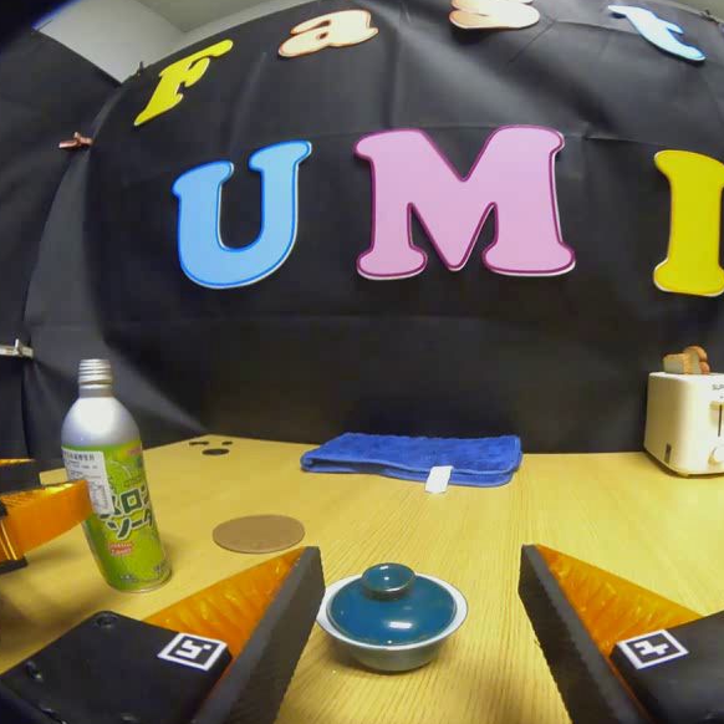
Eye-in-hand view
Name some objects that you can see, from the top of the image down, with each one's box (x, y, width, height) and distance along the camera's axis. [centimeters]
pink letter M: [355, 126, 220, 153], 58.6 cm
blue letter U: [172, 141, 139, 148], 68.7 cm
blue towel: [301, 433, 220, 53], 60.7 cm
round brown coaster: [213, 515, 92, 39], 35.5 cm
teal lidded bowl: [317, 562, 151, 110], 15.7 cm

